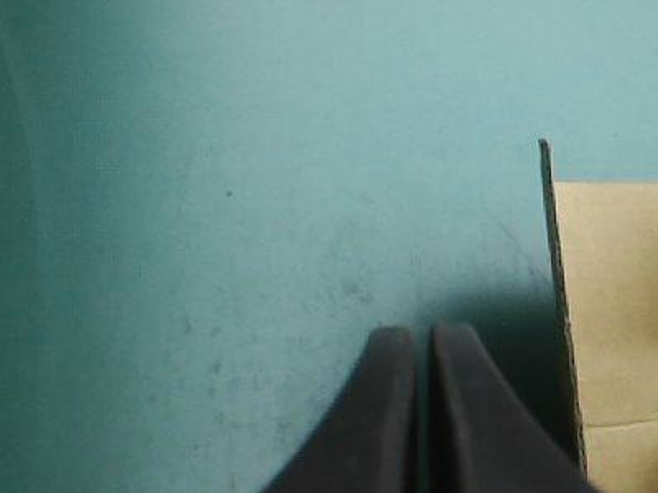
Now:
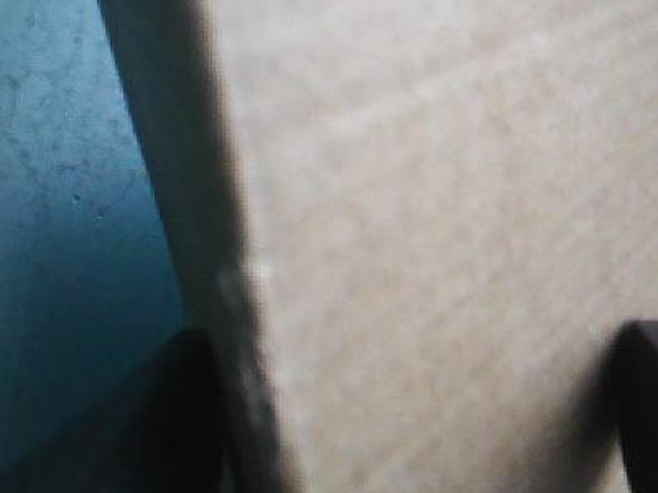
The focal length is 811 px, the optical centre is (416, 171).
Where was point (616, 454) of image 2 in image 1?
on the gripper
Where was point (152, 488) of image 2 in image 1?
on the gripper
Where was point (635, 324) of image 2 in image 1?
on the gripper
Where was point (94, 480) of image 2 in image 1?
on the gripper
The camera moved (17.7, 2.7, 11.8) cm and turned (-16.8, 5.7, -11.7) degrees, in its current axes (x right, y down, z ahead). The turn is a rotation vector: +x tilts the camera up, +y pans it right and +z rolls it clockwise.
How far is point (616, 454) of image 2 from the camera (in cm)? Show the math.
Match in image 1: it moves with the camera, so can't triangulate
Depth by eye ≈ 12.6 cm
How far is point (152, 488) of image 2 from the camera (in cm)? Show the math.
Match in image 1: it moves with the camera, so can't triangulate
Depth by eye ≈ 9.1 cm
